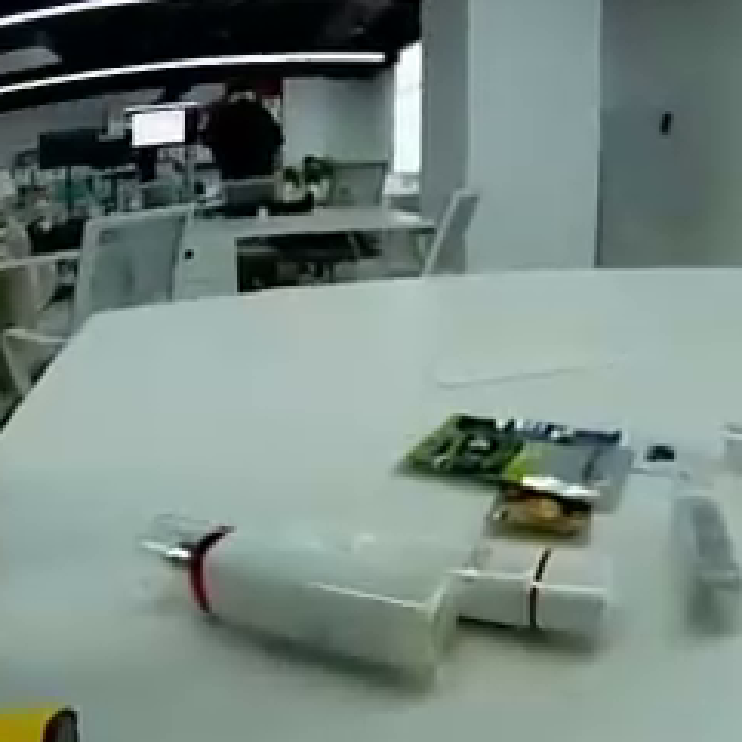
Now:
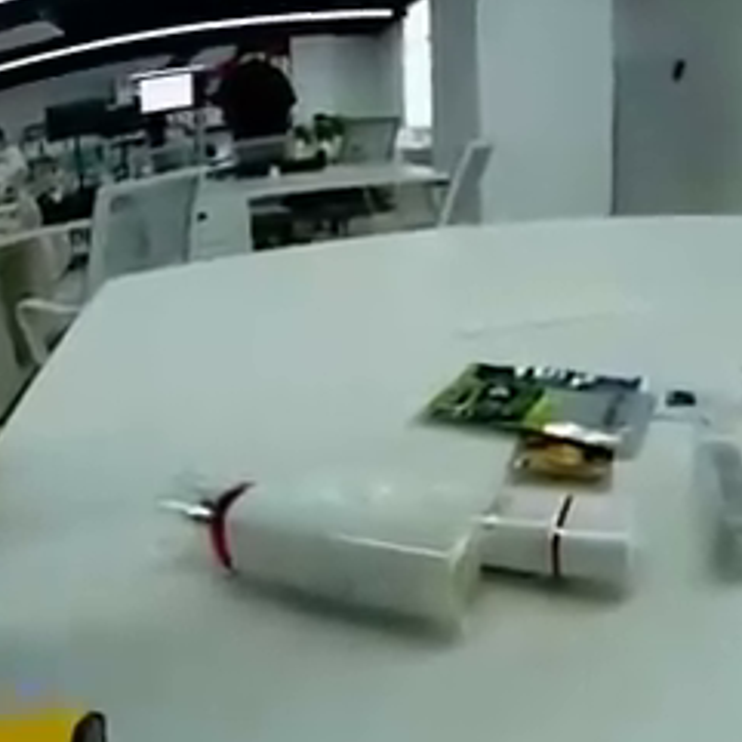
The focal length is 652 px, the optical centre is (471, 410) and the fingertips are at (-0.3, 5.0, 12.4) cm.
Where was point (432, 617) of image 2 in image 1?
[407, 666]
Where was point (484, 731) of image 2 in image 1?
out of view
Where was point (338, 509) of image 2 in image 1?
[318, 556]
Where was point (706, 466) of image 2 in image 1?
[684, 521]
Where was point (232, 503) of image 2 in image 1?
[211, 547]
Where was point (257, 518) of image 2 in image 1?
[235, 563]
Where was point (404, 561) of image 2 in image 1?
[381, 611]
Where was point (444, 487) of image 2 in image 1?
[424, 538]
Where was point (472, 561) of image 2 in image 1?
[449, 613]
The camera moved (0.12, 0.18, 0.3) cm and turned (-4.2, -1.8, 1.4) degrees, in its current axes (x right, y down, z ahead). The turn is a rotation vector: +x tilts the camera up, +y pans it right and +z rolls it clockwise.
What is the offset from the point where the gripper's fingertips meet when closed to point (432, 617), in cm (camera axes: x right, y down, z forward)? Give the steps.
Match in image 1: (407, 666)
Lens distortion: too large to triangulate
Estimated depth ≈ 27.9 cm
Right of the camera ≈ -1.7 cm
Down from the camera ≈ 9.2 cm
From the fingertips = (right, down, depth) − fingertips = (-1.7, 9.2, 27.9) − (-0.3, 5.0, 12.4) = (-1.4, 4.2, 15.5) cm
Between the fingers? no
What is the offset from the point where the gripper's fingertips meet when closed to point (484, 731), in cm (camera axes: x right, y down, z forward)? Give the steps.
Match in image 1: out of view, so can't triangulate
Estimated depth ≈ 22.8 cm
Right of the camera ≈ 0.5 cm
Down from the camera ≈ 12.3 cm
From the fingertips = (right, down, depth) − fingertips = (0.5, 12.3, 22.8) − (-0.3, 5.0, 12.4) = (0.8, 7.3, 10.4) cm
Between the fingers? no
